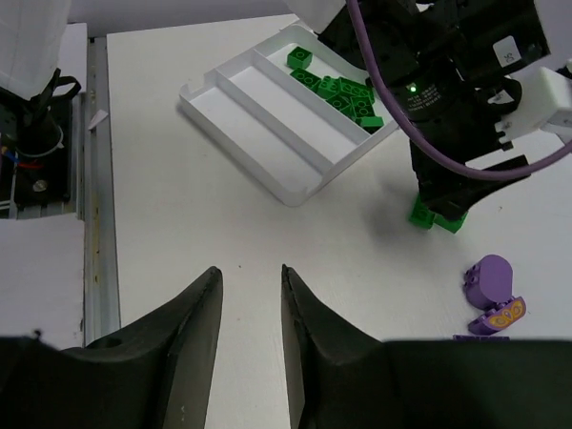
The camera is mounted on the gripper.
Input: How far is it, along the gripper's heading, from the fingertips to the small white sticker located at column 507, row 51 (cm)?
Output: 20.2cm
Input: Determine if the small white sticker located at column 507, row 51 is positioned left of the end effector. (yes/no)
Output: no
